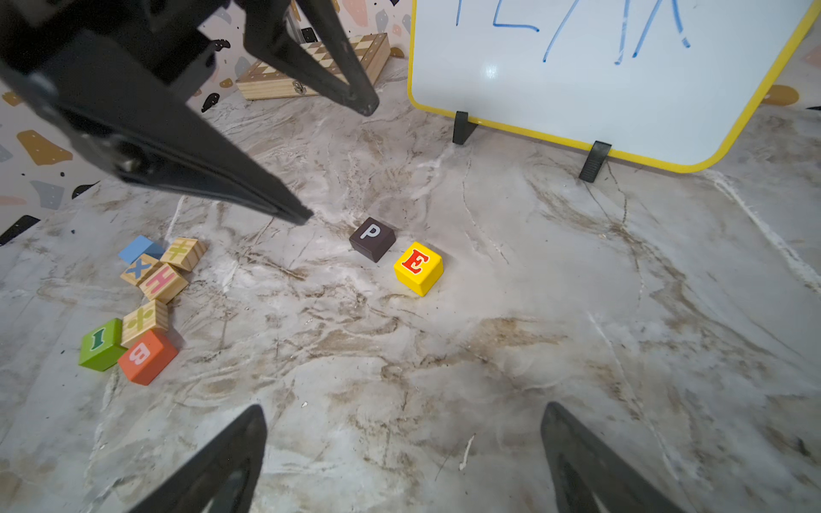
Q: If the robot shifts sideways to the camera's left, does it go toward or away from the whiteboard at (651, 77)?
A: away from
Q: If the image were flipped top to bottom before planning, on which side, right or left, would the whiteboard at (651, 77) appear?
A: right
